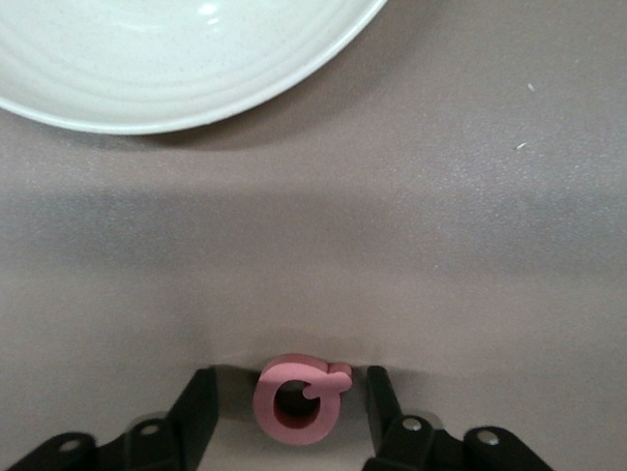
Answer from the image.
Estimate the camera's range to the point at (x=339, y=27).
11.7 centimetres
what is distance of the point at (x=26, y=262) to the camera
15.8 centimetres
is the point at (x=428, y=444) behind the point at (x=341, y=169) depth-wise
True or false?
false
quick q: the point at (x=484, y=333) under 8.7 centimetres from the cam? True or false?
false
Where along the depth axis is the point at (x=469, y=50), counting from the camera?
14.1 centimetres
